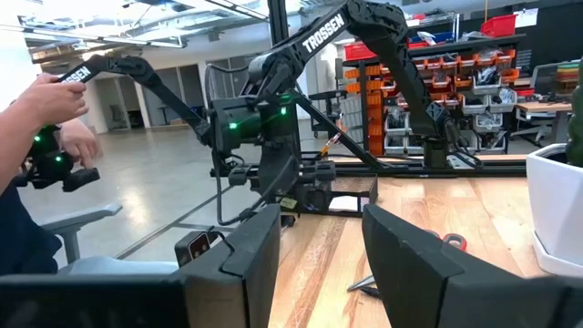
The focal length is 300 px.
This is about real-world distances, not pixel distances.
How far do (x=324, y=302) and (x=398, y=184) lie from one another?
0.41m

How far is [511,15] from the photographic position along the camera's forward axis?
1882 mm

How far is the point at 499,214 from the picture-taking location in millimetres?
499

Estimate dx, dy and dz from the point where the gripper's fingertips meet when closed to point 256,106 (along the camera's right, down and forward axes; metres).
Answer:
(-0.065, -0.107, 0.335)

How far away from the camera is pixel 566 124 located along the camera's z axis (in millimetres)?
2046

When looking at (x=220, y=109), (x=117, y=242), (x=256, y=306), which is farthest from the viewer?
(x=117, y=242)

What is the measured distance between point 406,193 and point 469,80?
1.80m

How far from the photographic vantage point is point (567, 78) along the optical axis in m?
2.11

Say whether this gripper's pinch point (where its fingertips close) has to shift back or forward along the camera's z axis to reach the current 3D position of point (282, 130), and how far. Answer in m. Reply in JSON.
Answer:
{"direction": "forward", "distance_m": 0.354}

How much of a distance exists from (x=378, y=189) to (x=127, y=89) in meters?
5.56

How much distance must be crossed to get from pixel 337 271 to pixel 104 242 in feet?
8.49

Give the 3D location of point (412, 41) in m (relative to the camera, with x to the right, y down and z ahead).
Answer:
(0.901, -0.932, 2.208)

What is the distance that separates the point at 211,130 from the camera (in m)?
0.45

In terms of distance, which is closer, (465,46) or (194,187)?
(465,46)

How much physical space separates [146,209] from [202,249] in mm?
2886

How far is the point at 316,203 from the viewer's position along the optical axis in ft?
1.93

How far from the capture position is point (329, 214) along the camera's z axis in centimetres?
57.5

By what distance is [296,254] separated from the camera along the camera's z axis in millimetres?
456

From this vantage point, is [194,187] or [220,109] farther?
[194,187]

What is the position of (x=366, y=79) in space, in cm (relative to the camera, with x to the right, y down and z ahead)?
(64.3, -74.3, 255.8)

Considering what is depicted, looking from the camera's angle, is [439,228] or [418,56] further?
[418,56]

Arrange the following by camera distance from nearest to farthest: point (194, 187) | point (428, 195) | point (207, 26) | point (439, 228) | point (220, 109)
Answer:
point (220, 109) → point (439, 228) → point (428, 195) → point (194, 187) → point (207, 26)

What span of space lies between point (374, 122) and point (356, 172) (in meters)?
1.92

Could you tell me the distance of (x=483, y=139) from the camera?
209.1cm

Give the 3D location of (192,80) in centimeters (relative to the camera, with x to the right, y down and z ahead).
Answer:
(-172.4, -145.7, 506.6)

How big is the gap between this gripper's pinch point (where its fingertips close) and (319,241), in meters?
0.39

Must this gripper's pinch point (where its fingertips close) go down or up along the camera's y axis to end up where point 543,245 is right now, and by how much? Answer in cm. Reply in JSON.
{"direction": "down", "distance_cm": 8.6}
